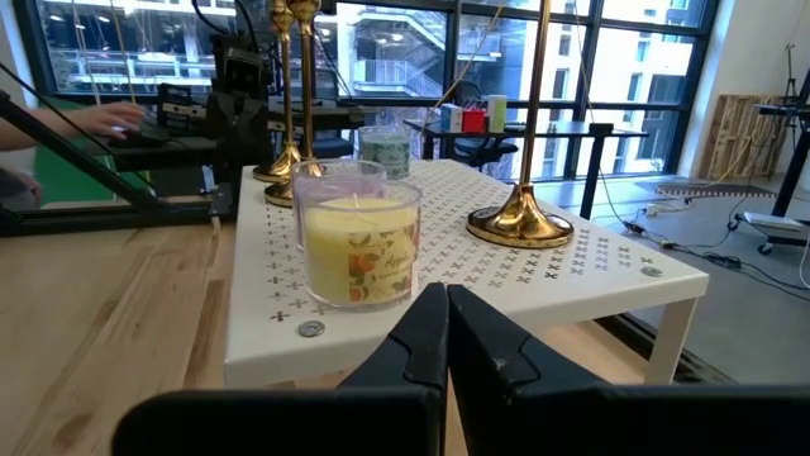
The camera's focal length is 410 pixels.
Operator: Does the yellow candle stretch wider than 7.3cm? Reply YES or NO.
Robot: NO
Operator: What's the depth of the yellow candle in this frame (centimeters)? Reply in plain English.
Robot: From the viewpoint of this photo, the yellow candle is 15.6cm away.
